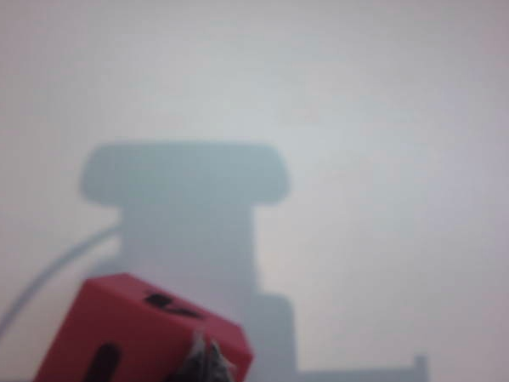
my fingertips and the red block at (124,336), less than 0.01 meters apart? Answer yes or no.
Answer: no
